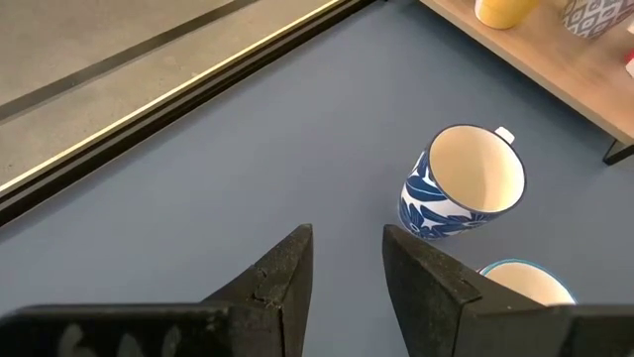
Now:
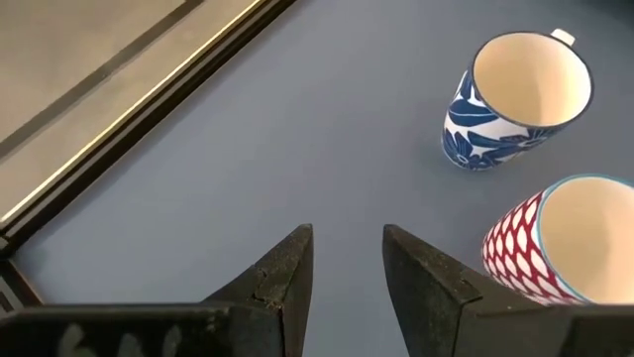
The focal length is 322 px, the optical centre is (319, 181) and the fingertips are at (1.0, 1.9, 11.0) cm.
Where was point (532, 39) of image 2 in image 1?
[481, 133]
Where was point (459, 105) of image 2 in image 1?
[415, 181]
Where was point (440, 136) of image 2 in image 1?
[396, 203]
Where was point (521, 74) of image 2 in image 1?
[469, 163]
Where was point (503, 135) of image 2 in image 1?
[450, 214]
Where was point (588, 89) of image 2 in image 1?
[522, 186]
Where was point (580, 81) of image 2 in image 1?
[516, 178]
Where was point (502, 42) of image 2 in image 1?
[456, 131]
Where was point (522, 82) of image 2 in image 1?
[469, 171]
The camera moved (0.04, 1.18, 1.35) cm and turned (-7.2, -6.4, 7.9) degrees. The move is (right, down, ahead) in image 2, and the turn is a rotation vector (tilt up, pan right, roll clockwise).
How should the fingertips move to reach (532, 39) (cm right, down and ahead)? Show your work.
Same point in image 1: (481, 133)
Lens distortion: small, but the point shifts too little to triangulate reliably
Estimated depth ≈ 23.8 cm
Right of the camera ≈ 16.0 cm
Down from the camera ≈ -10.7 cm
From the fingertips = (right, down, depth) - fingertips = (16.0, -10.7, 23.8) - (1.0, 1.9, 11.0) = (15.0, -12.6, 12.8) cm
Would the fingertips close on that exact spot? no
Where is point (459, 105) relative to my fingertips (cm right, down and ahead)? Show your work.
Same point in image 1: (415, 181)
Lens distortion: small
Corrected for the turn = (415, 181) rotated by (7.2, 6.4, -7.9) degrees = (453, 123)
Disparity in y = 123 - 105 = 18 px
Pixels from centre = 123 - 181 = -58 px
Depth = (focal length · move down - pixels from centre · move ahead) / disparity = (322 · 1.18 - (-58) · 1.35) / 18 = (379.96 - (-78.3)) / 18 = 458.26 / 18 = 25.5 cm
Right of the camera = (x - centre x) · depth / focal length = (459 - 319) · 25.5 / 322 = 11.1 cm
Down from the camera = (y - centre y) · depth / focal length = (105 - 181) · 25.5 / 322 = -6.0 cm
From the fingertips = (right, down, depth) - fingertips = (11.1, -6.0, 25.5) - (1.0, 1.9, 11.0) = (10.1, -7.9, 14.5) cm
Would the fingertips close on that exact spot? no
